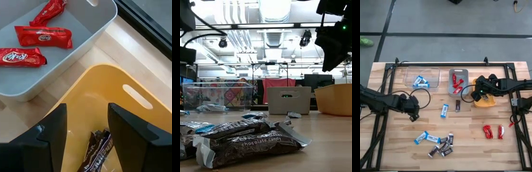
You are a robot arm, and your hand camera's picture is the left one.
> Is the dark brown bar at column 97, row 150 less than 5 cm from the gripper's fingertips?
nope
